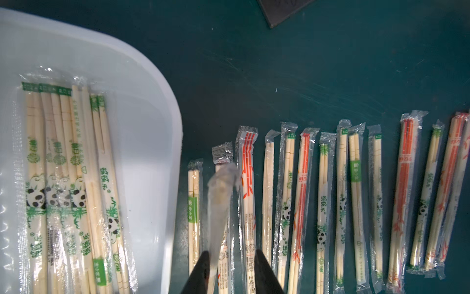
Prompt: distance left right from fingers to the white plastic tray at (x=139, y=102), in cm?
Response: 8.8 cm to the left.

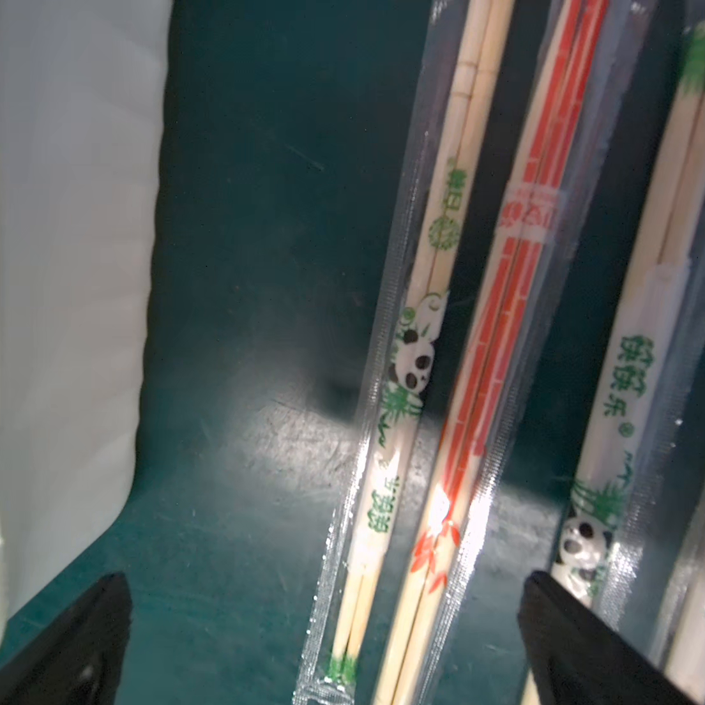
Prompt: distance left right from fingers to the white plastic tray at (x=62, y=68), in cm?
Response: 5.4 cm to the left.

